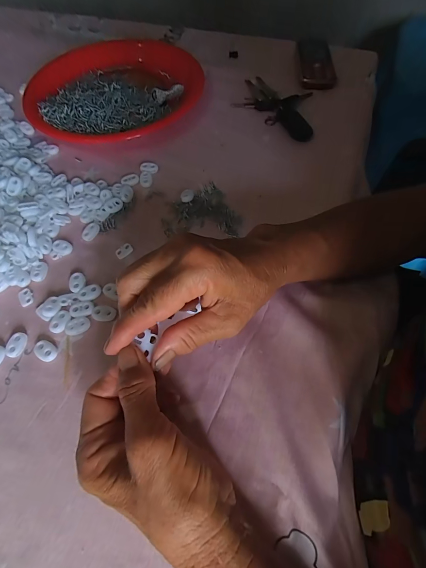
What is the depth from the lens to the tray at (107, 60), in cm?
44.6
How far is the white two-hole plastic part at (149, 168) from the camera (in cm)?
36.8
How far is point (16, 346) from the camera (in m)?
0.264
